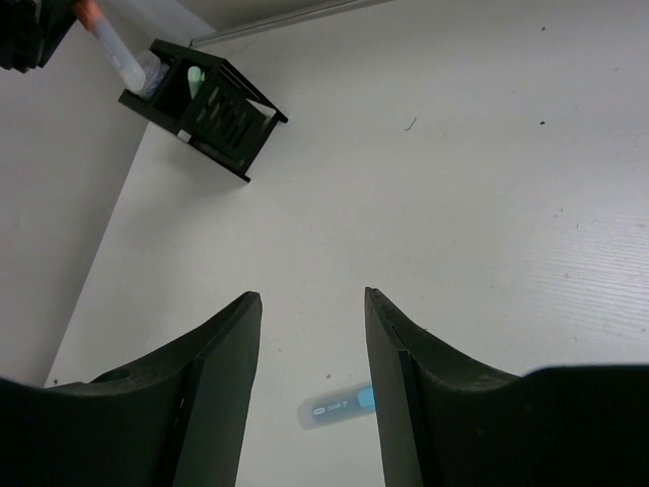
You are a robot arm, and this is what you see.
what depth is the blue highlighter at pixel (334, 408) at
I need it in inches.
Estimated at 15.4 inches.
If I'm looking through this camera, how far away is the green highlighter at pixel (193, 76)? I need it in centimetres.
Depth: 46.9 centimetres.
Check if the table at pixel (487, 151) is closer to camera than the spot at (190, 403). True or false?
false
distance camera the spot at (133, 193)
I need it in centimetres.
Roughly 71.7 centimetres.
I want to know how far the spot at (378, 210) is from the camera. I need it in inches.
About 17.4 inches from the camera.
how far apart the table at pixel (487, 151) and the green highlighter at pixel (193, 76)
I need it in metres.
About 0.342 metres.
